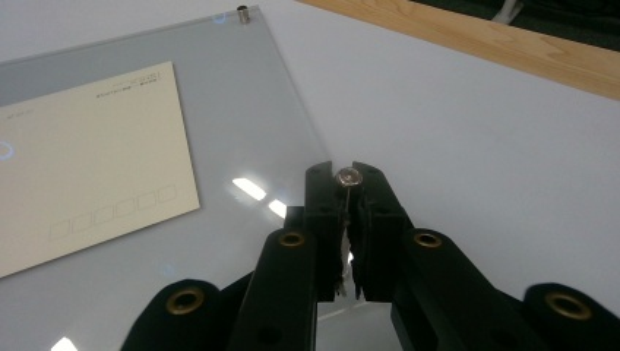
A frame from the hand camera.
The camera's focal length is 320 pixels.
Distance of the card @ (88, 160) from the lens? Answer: 182 millimetres.
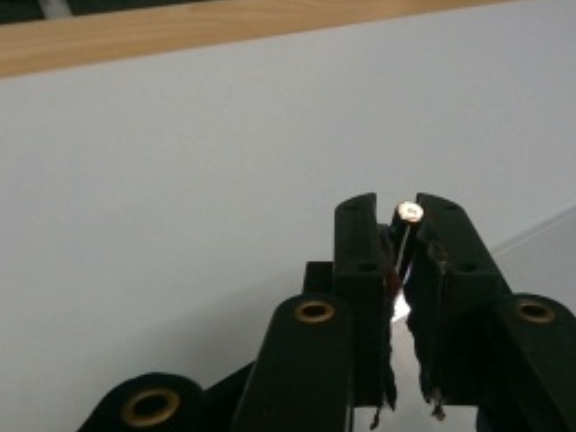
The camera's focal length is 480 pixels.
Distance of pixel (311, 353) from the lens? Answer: 64 millimetres.
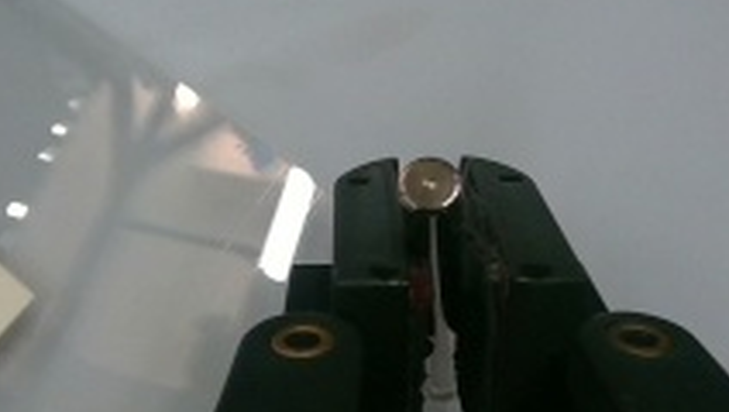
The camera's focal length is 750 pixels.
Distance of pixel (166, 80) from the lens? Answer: 187 millimetres.
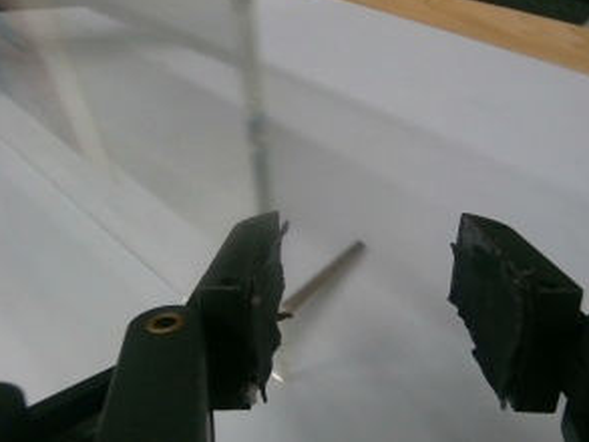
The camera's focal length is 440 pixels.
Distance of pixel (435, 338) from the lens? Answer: 172 millimetres.
